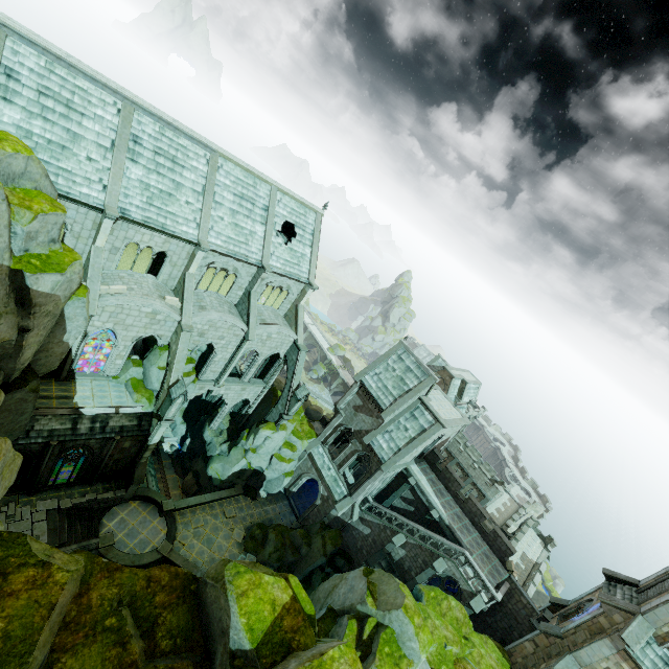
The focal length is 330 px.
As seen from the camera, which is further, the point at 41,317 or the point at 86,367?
the point at 86,367

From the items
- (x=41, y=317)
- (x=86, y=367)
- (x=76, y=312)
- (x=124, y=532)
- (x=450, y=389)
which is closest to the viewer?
(x=41, y=317)

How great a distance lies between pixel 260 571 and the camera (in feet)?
41.7

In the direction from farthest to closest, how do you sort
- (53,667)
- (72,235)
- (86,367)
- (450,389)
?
(450,389), (86,367), (72,235), (53,667)

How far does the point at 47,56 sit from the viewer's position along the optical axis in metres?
18.5

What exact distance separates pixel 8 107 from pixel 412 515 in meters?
40.9

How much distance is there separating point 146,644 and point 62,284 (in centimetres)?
1354

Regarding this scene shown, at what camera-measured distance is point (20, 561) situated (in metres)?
9.95

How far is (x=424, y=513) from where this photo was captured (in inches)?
1235

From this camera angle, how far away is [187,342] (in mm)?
24891

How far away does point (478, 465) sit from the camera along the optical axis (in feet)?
171

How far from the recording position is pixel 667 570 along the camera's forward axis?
22.5m

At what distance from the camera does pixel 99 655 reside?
9.80 metres

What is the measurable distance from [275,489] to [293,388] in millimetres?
11513

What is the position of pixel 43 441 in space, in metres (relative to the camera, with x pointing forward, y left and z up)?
(21.02, 18.29, -6.73)

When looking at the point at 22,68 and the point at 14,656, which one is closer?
the point at 14,656

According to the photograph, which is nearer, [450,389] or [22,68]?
[22,68]

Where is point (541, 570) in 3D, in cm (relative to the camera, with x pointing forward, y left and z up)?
(3797, -2355, -2676)

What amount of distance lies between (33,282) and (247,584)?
13.7 meters

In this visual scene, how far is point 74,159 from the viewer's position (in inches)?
770

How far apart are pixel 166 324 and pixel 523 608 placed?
1356 inches

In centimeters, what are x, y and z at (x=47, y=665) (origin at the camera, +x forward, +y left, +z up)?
(920, 789, -910)

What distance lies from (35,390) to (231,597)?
13.4 metres
